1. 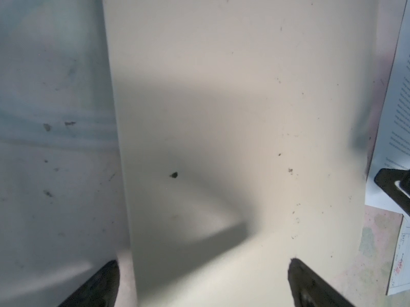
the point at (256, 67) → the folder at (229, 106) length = 1.2 inches
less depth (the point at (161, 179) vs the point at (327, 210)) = the point at (161, 179)
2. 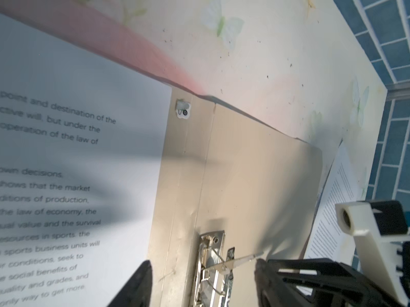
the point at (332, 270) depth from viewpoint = 7.6 inches
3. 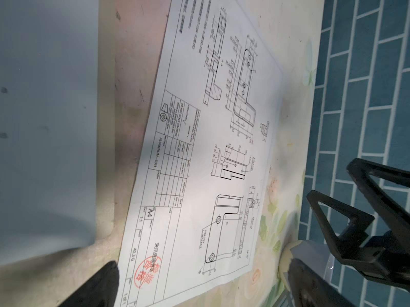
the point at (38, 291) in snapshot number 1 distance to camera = 3.1 inches
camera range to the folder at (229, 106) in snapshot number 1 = 4.3 inches
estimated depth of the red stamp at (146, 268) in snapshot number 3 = 5.1 inches
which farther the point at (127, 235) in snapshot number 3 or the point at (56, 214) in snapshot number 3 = the point at (127, 235) in snapshot number 3
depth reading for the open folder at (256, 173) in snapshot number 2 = 7.4 inches
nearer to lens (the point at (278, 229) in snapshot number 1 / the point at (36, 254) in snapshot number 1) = the point at (36, 254) in snapshot number 1
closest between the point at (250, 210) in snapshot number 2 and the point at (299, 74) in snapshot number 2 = the point at (250, 210) in snapshot number 2
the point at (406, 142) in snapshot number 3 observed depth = 13.9 inches
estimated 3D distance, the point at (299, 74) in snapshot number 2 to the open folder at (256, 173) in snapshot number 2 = 5.3 inches
